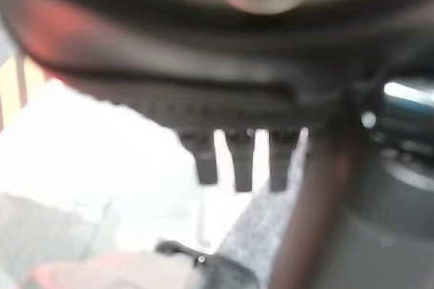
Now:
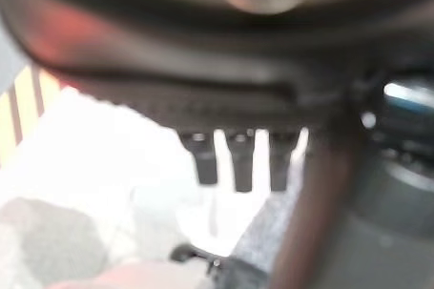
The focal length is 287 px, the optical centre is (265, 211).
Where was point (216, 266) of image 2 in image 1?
[201, 262]
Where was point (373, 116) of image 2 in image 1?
on the gripper
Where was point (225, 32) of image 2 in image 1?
on the gripper
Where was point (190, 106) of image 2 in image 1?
on the gripper
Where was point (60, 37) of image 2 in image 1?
on the gripper
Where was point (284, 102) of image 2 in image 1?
on the gripper
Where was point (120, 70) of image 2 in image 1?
on the gripper
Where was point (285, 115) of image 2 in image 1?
on the gripper
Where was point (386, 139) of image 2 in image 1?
on the gripper
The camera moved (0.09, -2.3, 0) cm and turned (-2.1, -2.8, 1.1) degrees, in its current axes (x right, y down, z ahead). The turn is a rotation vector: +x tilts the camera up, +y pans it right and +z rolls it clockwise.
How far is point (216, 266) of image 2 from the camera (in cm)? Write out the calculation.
Match in image 1: (201, 262)
Lens distortion: small
With the camera's turn undone = (201, 262) rotated by (2.1, 2.8, -1.1) degrees = (217, 252)
Shift in y = 252 − 266 = -14 px
Pixels from centre = 252 − 211 = 41 px
Depth = (focal length × move down − pixels from centre × move ahead) / shift = (287 × (-2.3) − 41 × 0) / (-14) = (-660.1 − 0) / (-14) = -660.1 / (-14) = 47.1 cm
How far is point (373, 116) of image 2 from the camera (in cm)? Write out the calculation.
Match in image 1: it moves with the camera, so can't triangulate
Depth ≈ 5.3 cm
